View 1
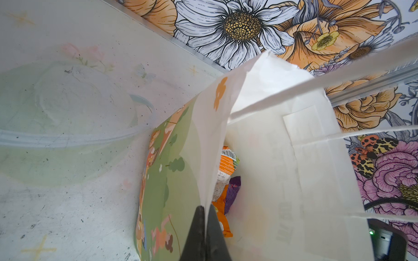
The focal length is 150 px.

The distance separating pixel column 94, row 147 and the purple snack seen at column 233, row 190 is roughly 24.5 centimeters.
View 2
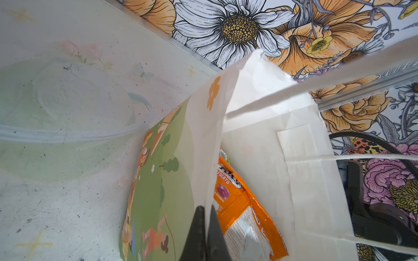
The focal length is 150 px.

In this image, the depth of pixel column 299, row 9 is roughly 38.4 centimeters.
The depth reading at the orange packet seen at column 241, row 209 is 18.5 centimeters.
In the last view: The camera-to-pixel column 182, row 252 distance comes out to 6.3 centimeters.
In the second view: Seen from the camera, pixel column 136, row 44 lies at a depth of 35.9 centimeters.
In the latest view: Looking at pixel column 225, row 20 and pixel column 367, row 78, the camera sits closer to pixel column 225, row 20.
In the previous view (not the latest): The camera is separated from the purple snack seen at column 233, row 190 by 26.6 centimeters.
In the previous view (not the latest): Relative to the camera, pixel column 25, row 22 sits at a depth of 24.0 centimeters.
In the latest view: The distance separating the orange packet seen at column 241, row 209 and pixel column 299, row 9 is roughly 45.9 centimeters.
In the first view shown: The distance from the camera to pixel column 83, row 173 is 24.1 centimeters.
